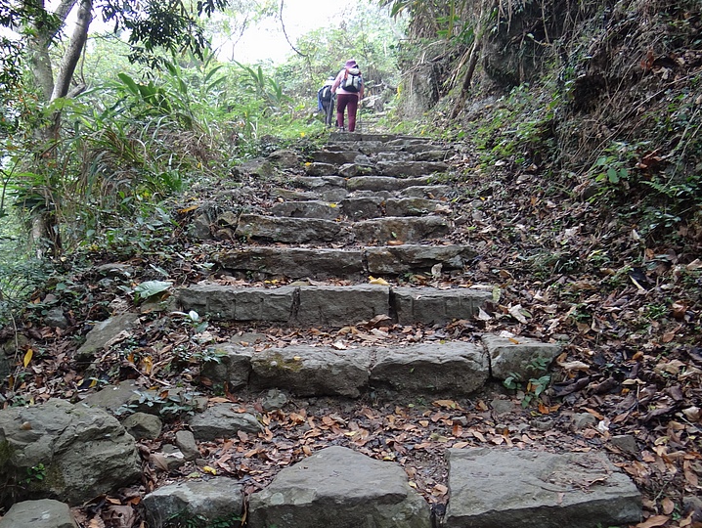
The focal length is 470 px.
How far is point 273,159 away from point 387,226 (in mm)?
2325

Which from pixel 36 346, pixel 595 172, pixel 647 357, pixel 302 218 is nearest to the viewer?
pixel 647 357

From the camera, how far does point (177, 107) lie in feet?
16.5

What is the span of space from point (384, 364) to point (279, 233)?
1899mm

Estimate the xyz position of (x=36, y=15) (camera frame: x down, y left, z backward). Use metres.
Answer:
(-1.82, 2.30, -3.33)

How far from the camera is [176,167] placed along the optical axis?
4.61 m

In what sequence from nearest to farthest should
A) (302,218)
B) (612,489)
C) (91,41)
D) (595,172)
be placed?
1. (612,489)
2. (595,172)
3. (302,218)
4. (91,41)

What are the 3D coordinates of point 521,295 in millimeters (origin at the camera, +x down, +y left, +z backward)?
(206, -1113, -3065)

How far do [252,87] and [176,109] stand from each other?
443cm

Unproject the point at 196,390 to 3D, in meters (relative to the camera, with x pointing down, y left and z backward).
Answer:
(0.64, 0.78, -2.34)

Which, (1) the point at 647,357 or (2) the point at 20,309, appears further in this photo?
(2) the point at 20,309

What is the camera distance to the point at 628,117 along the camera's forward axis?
11.5 ft

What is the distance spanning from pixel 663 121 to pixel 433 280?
1836mm

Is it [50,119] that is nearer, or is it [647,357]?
[647,357]

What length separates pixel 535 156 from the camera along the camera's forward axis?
4469 millimetres

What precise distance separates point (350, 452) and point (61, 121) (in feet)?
15.3

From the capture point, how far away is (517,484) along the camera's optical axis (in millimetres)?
1748

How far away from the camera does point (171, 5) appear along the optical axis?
3.92 metres

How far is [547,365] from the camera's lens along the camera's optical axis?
2.41 metres

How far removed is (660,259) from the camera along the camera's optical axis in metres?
2.61

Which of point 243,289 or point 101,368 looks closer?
point 101,368

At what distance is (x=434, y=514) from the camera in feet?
5.60

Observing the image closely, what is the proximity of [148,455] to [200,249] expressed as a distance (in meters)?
1.92
